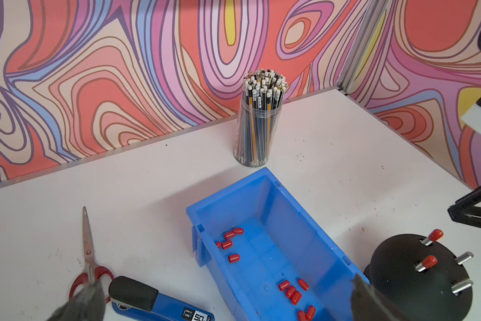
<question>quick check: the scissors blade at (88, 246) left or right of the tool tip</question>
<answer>Easy: left.</answer>
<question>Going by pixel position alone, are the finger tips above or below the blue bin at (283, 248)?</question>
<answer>In the picture, the finger tips are below the blue bin at (283, 248).</answer>
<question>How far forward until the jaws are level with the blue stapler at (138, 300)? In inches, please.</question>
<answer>Around 5.8 inches to go.</answer>
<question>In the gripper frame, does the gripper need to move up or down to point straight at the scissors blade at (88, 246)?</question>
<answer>You'd move down.</answer>
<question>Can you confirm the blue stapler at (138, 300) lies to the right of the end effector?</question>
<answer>no</answer>
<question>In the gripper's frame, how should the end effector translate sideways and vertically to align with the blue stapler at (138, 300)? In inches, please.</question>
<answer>It's 4.4 inches left and 8.6 inches down.</answer>
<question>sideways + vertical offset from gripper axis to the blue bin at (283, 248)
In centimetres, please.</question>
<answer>Move 10.6 centimetres right and 25.2 centimetres down.</answer>
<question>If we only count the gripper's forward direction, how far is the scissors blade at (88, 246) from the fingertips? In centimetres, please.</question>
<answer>Approx. 24.8 centimetres.</answer>
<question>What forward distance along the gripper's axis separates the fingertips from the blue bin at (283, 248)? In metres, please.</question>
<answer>0.262 metres more.</answer>
